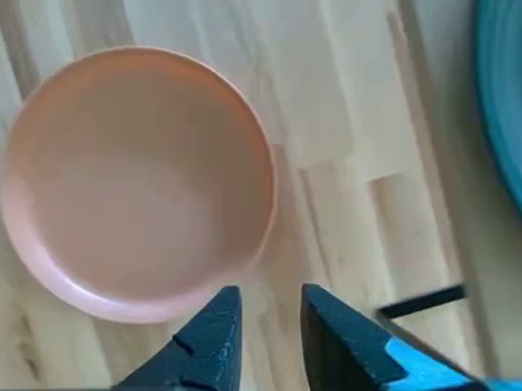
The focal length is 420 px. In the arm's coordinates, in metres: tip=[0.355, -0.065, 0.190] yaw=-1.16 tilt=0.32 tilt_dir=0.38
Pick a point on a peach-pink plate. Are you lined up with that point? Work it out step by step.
Peach-pink plate: at (136, 180)
Where the gripper would land: (246, 248)
Error right in the picture: about -0.079 m
Error up in the picture: about 0.049 m
Picture right, in the arm's axes = (cos(yaw), sin(yaw)) = (cos(-1.16), sin(-1.16)) = (0.399, -0.917)
Picture up, in the arm's axes = (-sin(yaw), cos(yaw)) = (0.917, 0.399)
Move = error right * picture right + error up * picture up = -0.079 * (0.399, -0.917) + 0.049 * (0.917, 0.399) = (0.013, 0.092) m
New position = tip + move = (0.355, -0.065) + (0.013, 0.092) = (0.368, 0.027) m
Distance to move = sqrt(0.013^2 + 0.092^2) = 0.093 m
Lined up (within 0.02 m)? 0.093 >= 0.02, so no
